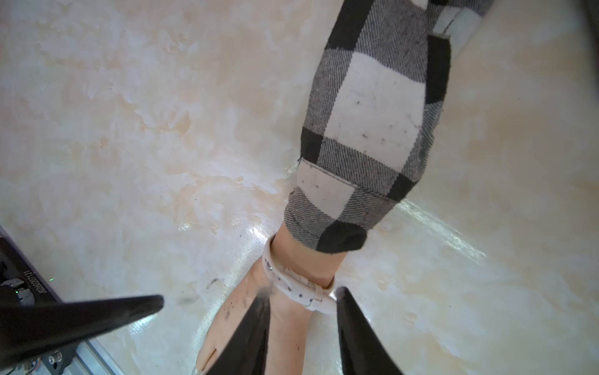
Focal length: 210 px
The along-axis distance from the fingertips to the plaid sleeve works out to 29 millimetres.
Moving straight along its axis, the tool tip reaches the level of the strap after 17 millimetres.
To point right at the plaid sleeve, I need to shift 31 millimetres to the right and 84 millimetres up.
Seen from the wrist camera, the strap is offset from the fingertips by 5 millimetres to the right.
